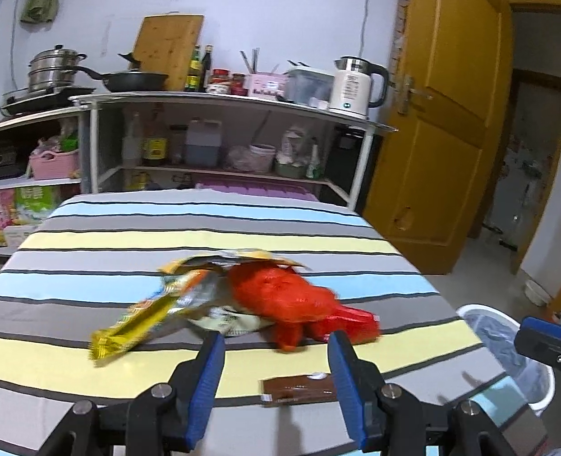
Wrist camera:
### Compared with the bin seen at <504, 352>, is the kettle seen at <352, 86> farther from the camera?
yes

### Can you tell if the yellow snack wrapper seen at <135, 324> is more than 10 inches away from the camera?
no

### Compute the norm of the vector from the red plastic bag seen at <291, 302> to the flat brown wrapper seen at <299, 389>. Give it in inches. Leave out the unit.
2.5

### From the camera's point of view, is the crumpled silver wrapper seen at <225, 321> more than 4.2 inches away?
yes

### Now find how far the wooden door seen at <441, 136> is from the yellow snack wrapper seen at <135, 324>. Give it in inches. Leave out the unit.
53.9

### What is the direct line distance between the crumpled silver wrapper seen at <225, 321> and the striped table seen at <53, 369>, in inches? Leave out the unit.
5.9

### I want to know how far the flat brown wrapper seen at <299, 389> is from the camera. Give it in inches. Leave out the unit.
6.7

### What's the range from the camera to the wooden door seen at <441, 136>, in inches? Leave out the unit.
43.4

